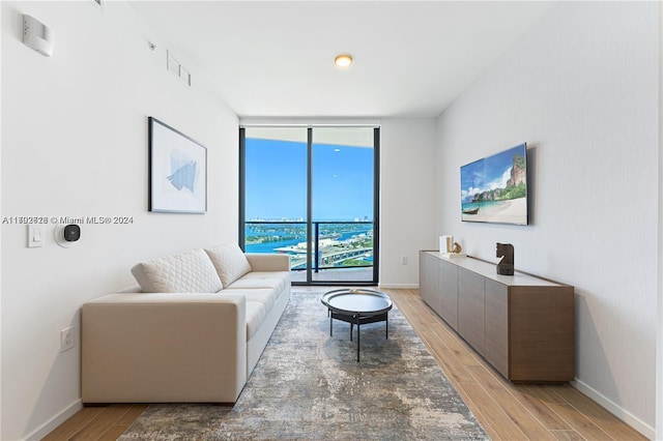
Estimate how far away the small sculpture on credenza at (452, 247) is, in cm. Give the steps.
Edges: (439, 254), (466, 254)
Physical size: about 32.5 cm
Apparent size = 466 - 439 = 27 px
Focal length: about 300 px
Distance from the camera = focal length * physical size / apparent size = 300 * 32.5 / 27 = 361.1 cm
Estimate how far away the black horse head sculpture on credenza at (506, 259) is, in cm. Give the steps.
Edges: (505, 243), (505, 275)
Physical size: about 25.9 cm
Apparent size = 275 - 243 = 32 px
Distance from the camera = focal length * physical size / apparent size = 300 * 25.9 / 32 = 242.8 cm
